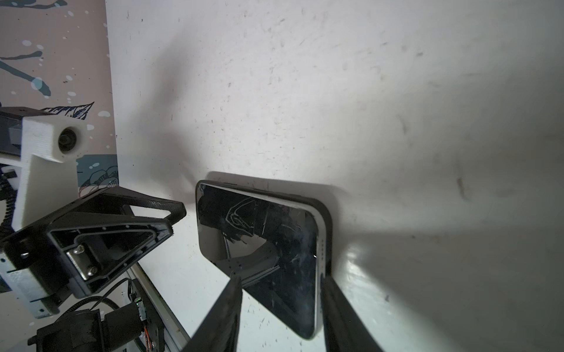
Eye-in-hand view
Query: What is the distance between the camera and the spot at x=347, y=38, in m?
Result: Approximately 0.097 metres
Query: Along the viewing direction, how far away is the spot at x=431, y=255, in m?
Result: Approximately 0.083 metres
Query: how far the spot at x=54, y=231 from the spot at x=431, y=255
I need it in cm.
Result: Approximately 24.0 centimetres
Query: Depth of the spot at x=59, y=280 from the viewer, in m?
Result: Approximately 0.154 metres
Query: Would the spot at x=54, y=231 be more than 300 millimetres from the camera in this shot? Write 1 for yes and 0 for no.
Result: 0
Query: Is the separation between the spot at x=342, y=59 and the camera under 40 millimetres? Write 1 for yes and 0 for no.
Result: 0
